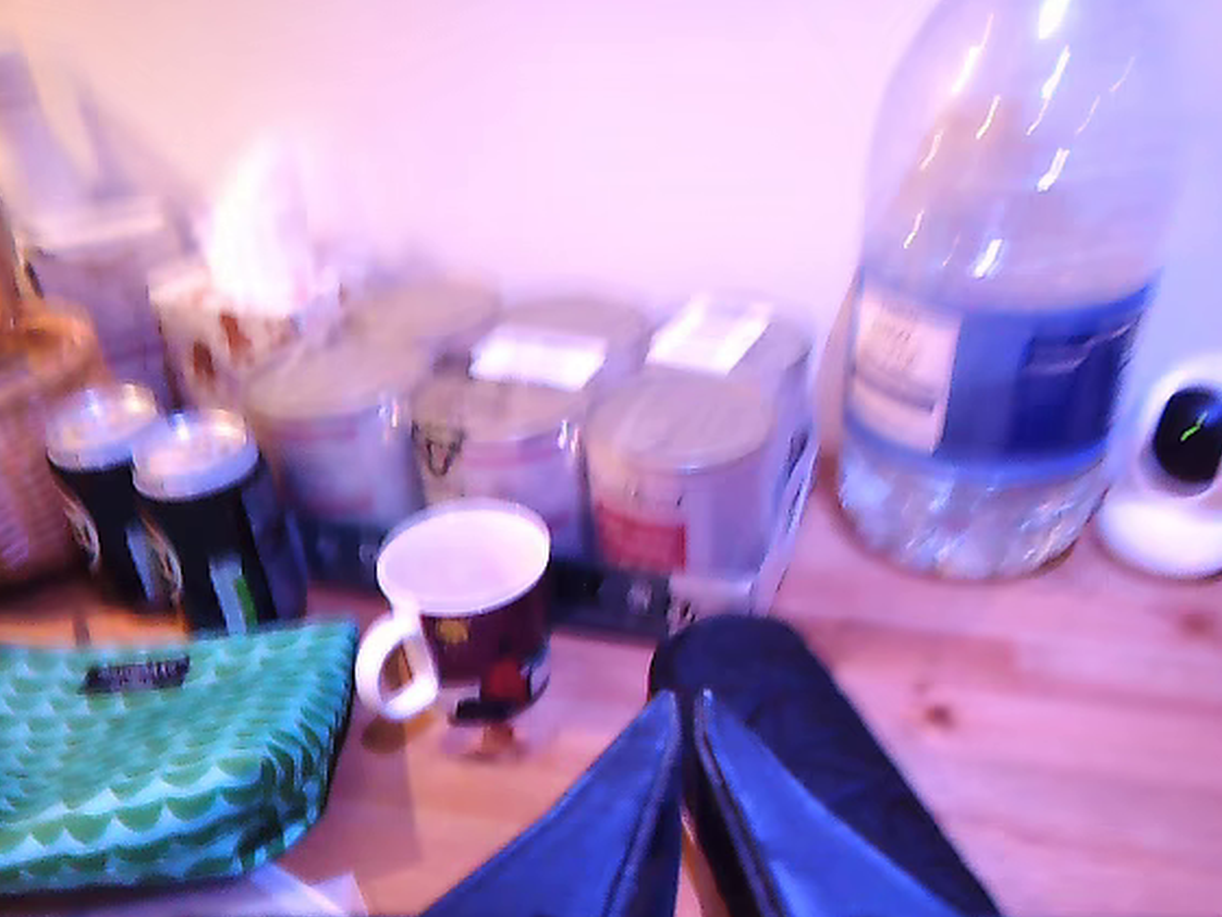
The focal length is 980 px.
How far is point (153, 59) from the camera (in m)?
0.67
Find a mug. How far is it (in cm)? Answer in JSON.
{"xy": [460, 569], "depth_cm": 47.7}
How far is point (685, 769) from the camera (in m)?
0.12
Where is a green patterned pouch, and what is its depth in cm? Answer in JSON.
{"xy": [168, 761], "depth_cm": 41.1}
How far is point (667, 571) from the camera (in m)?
0.51
